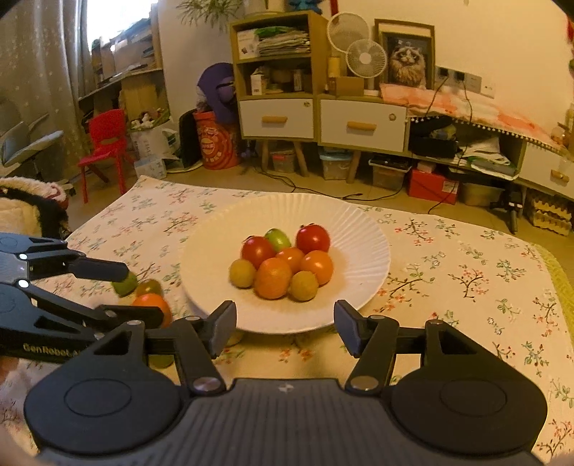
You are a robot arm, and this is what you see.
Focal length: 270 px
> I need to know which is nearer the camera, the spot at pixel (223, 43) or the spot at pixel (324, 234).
The spot at pixel (324, 234)
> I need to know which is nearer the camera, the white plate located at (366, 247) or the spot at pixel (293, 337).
The spot at pixel (293, 337)
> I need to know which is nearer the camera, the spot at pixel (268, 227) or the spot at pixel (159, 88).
The spot at pixel (268, 227)
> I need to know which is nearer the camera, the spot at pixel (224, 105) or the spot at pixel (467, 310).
The spot at pixel (467, 310)
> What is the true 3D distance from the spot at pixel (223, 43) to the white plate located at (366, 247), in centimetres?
155.5cm
